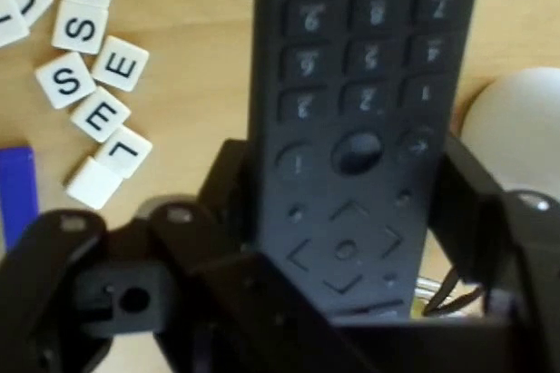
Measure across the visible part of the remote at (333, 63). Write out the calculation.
Physical span: about 4.4 cm
Endpoints: (252, 60), (460, 68)
Span in pixels = sqrt((460 - 252)^2 + (68 - 60)^2) = 208 px
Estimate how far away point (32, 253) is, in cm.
11.0
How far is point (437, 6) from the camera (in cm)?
13.0
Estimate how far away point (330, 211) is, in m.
0.148
